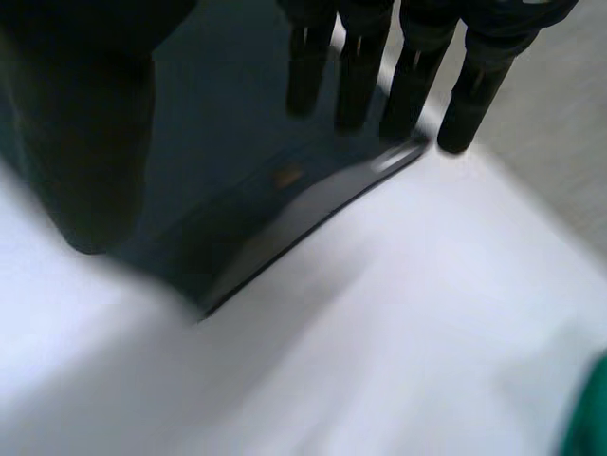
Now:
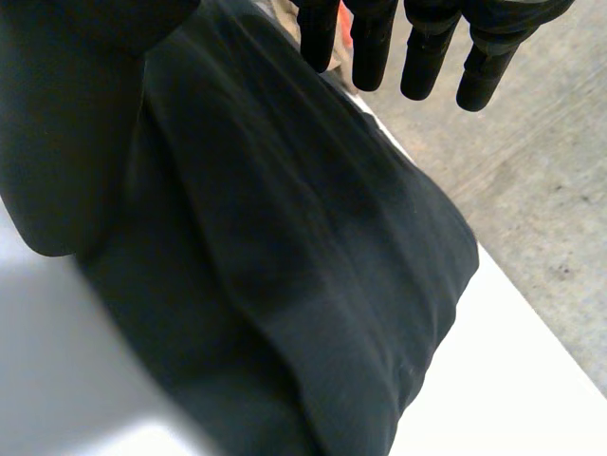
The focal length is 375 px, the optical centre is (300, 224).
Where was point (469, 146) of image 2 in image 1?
out of view
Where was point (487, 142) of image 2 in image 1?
out of view
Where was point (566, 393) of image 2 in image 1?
[449, 232]
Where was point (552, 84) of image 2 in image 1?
out of view
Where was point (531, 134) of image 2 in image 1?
out of view
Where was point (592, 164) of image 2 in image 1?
out of view
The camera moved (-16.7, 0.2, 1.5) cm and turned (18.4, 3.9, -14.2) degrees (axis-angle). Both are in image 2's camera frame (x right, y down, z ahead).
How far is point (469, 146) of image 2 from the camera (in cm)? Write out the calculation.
In image 1: out of view, so can't triangulate
Depth by eye ~ 68.7 cm
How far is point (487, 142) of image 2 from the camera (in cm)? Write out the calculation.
In image 1: out of view, so can't triangulate
Depth by eye ~ 67.0 cm
